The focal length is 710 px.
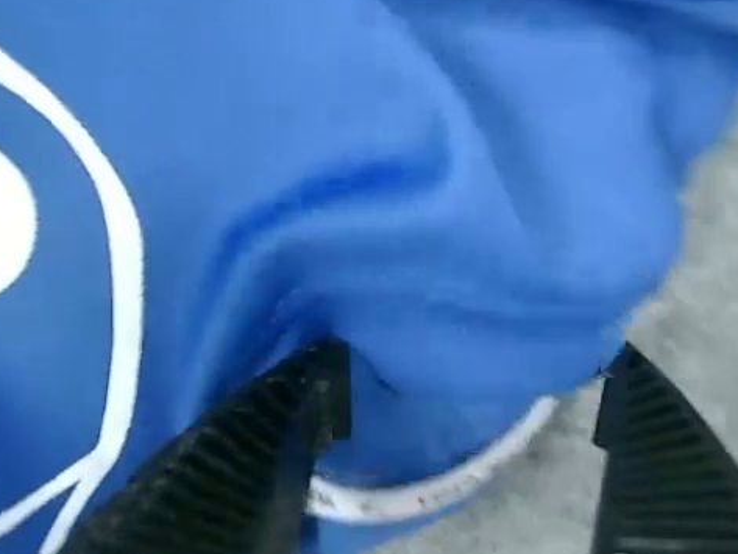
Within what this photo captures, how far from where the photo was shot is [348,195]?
4.64 inches

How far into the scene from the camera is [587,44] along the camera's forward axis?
11.0cm

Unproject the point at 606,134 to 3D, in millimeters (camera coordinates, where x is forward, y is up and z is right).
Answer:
(112, 23, 38)

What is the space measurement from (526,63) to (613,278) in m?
0.037

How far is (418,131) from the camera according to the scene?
0.113 meters

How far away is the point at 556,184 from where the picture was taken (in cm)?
11.3

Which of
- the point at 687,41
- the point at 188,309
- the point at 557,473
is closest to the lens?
the point at 687,41

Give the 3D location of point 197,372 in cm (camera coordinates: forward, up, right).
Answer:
(13.4, -1.8, -3.2)

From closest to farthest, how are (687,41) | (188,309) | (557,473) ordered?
(687,41) < (188,309) < (557,473)

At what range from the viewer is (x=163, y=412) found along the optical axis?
141mm

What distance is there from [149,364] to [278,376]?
3.2cm

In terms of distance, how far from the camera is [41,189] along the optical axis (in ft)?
0.410

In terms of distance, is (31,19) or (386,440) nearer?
(31,19)

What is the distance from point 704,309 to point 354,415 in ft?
0.241

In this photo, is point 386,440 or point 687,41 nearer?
point 687,41

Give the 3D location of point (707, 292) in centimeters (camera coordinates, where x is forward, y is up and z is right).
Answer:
(14.0, -0.3, 6.8)

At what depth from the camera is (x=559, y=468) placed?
15.9cm

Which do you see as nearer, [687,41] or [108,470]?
[687,41]

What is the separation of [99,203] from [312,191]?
0.125 ft

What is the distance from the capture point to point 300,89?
11.3 cm

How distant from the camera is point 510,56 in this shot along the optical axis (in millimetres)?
112

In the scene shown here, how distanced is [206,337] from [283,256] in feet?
0.076

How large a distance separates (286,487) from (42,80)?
0.076 m
